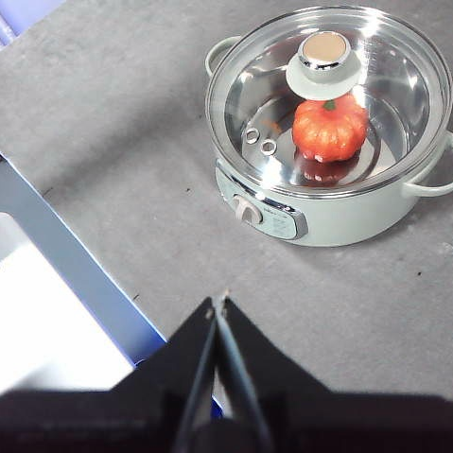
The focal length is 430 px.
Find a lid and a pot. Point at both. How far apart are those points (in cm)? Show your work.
Lid: at (328, 90), depth ~ 39.5 cm
Pot: at (338, 213), depth ~ 40.7 cm
Difference across the image ~ 11.4 cm
Depth difference = 40.7 - 39.5 = 1.2 cm
Distance = sqrt(difference across the image**2 + depth difference**2) = sqrt(11.4**2 + 1.2**2) = 11.5 cm
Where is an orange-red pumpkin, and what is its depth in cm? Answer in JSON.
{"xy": [330, 129], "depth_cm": 45.5}
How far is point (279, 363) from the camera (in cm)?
8.9
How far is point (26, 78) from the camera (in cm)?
73.2
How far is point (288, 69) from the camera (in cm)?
41.8
